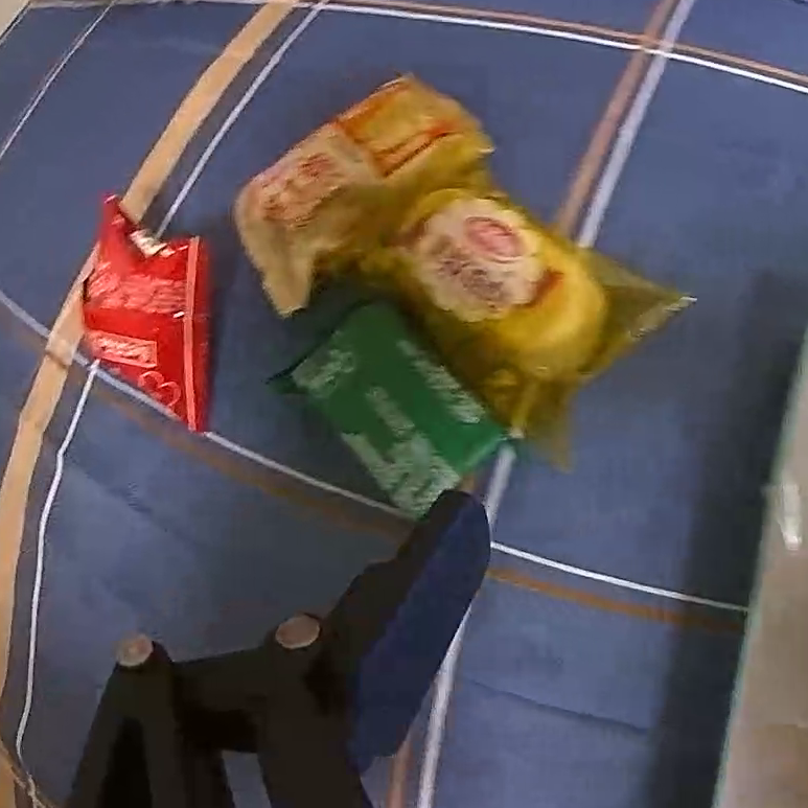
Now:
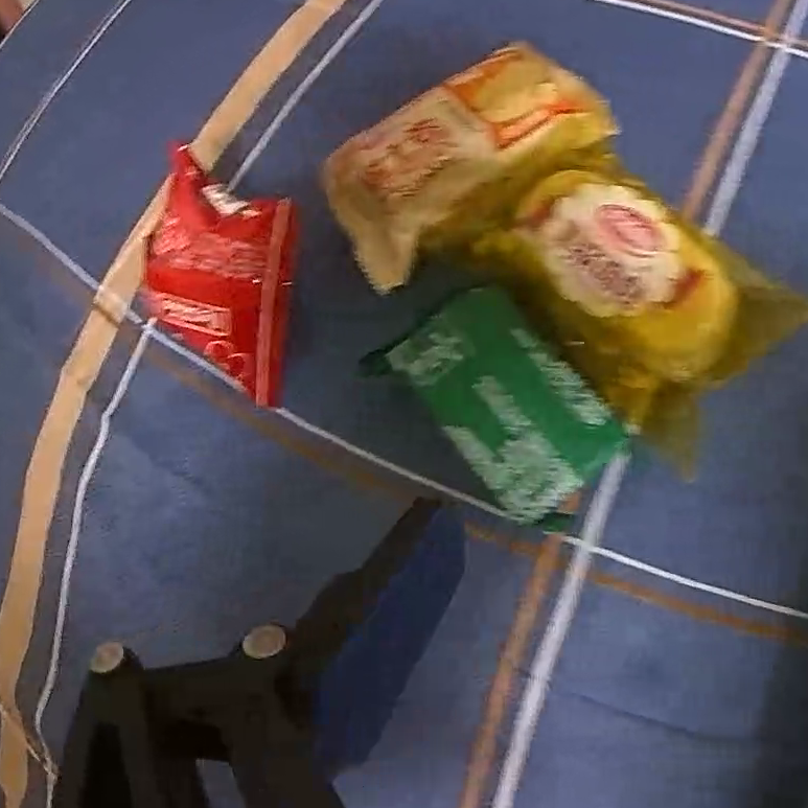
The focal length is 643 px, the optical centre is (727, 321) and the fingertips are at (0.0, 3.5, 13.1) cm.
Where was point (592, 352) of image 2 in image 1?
[467, 356]
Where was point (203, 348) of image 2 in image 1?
[138, 381]
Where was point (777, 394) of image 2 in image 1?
[651, 385]
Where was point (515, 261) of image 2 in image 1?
[396, 278]
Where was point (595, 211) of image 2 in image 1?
[462, 225]
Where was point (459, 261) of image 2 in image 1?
[353, 282]
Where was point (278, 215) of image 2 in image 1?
[191, 252]
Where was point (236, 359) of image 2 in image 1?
[166, 388]
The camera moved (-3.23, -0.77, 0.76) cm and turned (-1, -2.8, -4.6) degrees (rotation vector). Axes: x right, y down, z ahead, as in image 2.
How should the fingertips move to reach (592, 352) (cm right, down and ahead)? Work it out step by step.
Same point in image 1: (467, 356)
Lens distortion: too large to triangulate
Estimated depth ≈ 17.8 cm
Right of the camera = (x - centre x) × depth / focal length = (592 - 727) × 17.8 / 643 = -3.7 cm
Down from the camera = (y - centre y) × depth / focal length = (352 - 321) × 17.8 / 643 = 0.9 cm
From the fingertips = (right, down, depth) - fingertips = (-3.7, 0.9, 17.8) - (0.0, 3.5, 13.1) = (-3.7, -2.6, 4.7) cm
Between the fingers? no
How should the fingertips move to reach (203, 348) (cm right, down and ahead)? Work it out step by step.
Same point in image 1: (138, 381)
Lens distortion: too large to triangulate
Estimated depth ≈ 15.7 cm
Right of the camera ≈ -17.0 cm
Down from the camera ≈ 0.9 cm
From the fingertips = (right, down, depth) - fingertips = (-17.0, 0.9, 15.7) - (0.0, 3.5, 13.1) = (-17.0, -2.6, 2.6) cm
Between the fingers? no
